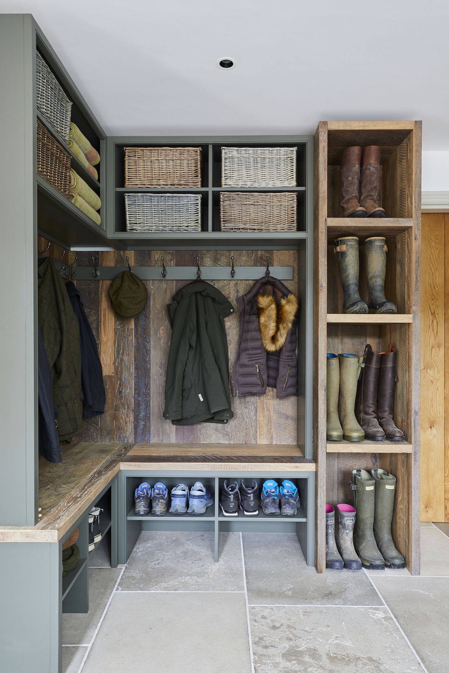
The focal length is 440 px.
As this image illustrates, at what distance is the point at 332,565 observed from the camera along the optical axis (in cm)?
238

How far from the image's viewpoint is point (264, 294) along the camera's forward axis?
2.78 m

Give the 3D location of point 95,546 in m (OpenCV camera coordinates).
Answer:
(-0.64, 1.04, 2.19)

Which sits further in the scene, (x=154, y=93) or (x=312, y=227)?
(x=312, y=227)

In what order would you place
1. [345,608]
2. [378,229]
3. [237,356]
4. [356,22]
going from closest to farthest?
[356,22]
[345,608]
[378,229]
[237,356]

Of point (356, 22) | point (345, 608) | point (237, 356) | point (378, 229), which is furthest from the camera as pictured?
point (237, 356)

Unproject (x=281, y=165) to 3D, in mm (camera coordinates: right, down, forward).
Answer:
(320, -964, 2500)

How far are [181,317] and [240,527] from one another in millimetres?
1395

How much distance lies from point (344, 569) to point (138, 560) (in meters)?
1.12

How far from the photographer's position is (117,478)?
2451 millimetres

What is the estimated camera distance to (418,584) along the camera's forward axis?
224cm

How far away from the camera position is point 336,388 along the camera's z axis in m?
2.52

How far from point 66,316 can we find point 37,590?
123cm

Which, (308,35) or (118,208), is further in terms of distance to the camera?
(118,208)

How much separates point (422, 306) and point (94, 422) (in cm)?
236

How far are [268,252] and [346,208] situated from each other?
62 centimetres

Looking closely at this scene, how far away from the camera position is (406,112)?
7.54 ft

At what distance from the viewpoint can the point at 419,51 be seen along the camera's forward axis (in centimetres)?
179

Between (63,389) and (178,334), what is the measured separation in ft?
2.67

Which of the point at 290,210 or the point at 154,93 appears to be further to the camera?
the point at 290,210

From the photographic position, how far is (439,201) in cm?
283

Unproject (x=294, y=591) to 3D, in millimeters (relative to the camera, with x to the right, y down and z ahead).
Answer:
(343, 1245, 2160)

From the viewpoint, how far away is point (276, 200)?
2514 mm
